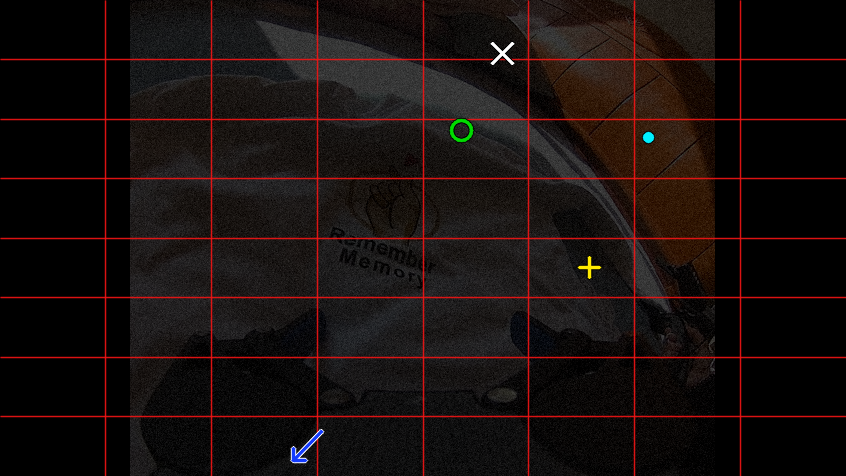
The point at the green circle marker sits 31.2 centimetres from the camera.
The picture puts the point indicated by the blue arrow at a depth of 3.6 centimetres.
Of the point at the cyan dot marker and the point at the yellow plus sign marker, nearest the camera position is the point at the yellow plus sign marker.
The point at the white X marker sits 71.8 centimetres from the camera.
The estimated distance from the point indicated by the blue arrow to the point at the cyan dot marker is 98.7 centimetres.
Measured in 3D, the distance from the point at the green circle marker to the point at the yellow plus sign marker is 25.9 centimetres.
